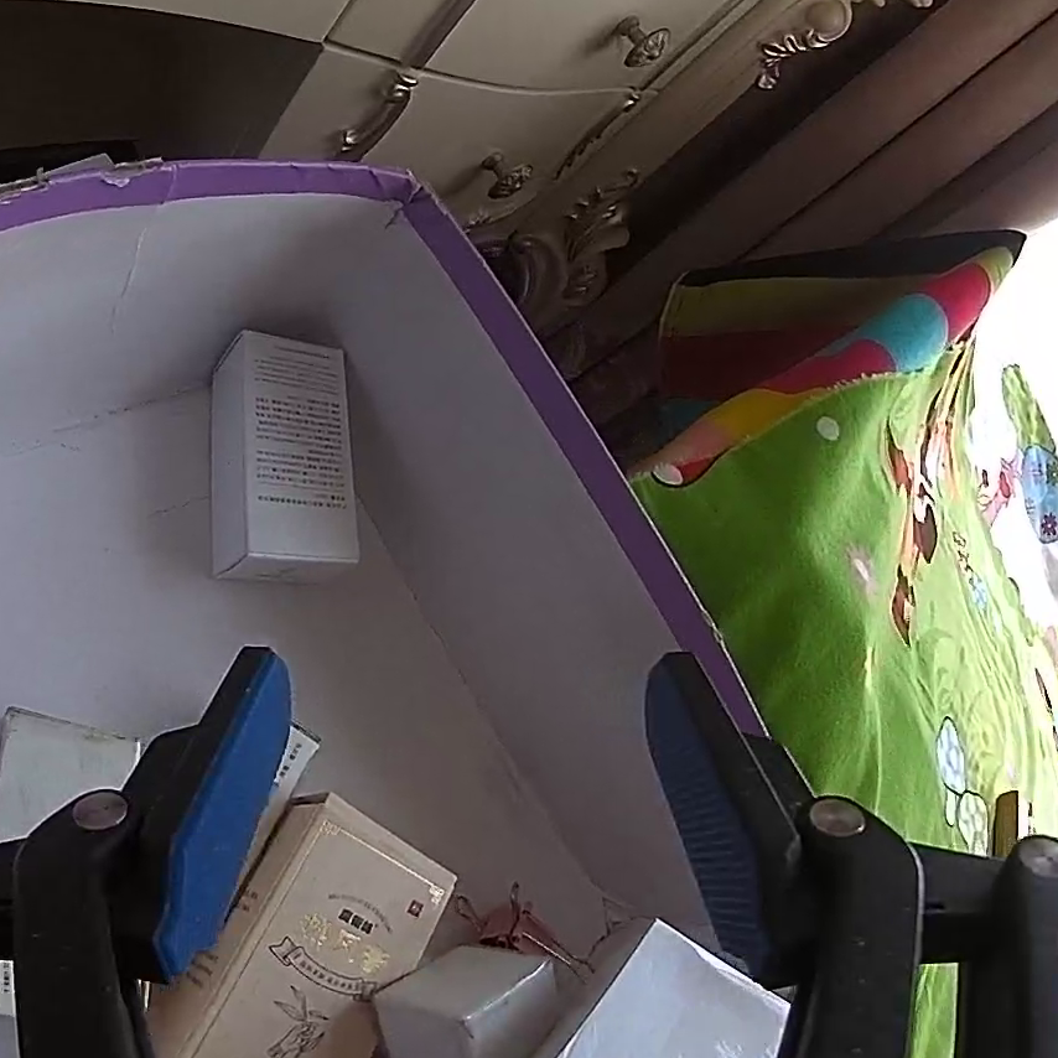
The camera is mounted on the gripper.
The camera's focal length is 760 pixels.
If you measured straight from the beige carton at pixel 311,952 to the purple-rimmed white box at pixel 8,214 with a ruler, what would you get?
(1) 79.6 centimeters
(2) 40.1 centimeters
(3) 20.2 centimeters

(3)

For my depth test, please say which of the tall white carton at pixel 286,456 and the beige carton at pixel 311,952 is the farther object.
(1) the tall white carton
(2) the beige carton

(1)

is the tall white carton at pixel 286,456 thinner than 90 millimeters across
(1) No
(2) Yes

(2)

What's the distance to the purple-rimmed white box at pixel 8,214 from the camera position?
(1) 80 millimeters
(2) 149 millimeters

(2)

